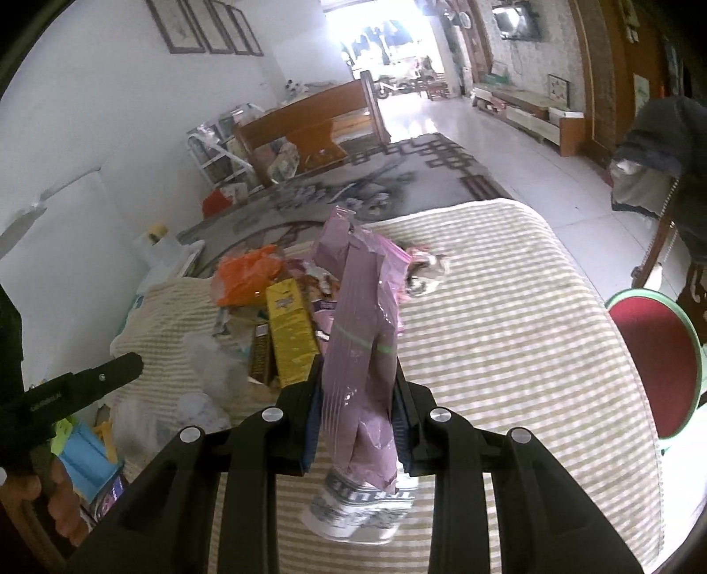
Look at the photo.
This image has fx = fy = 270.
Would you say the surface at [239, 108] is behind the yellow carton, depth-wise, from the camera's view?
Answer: Yes
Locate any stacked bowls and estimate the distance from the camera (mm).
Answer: This photo doesn't show any stacked bowls.
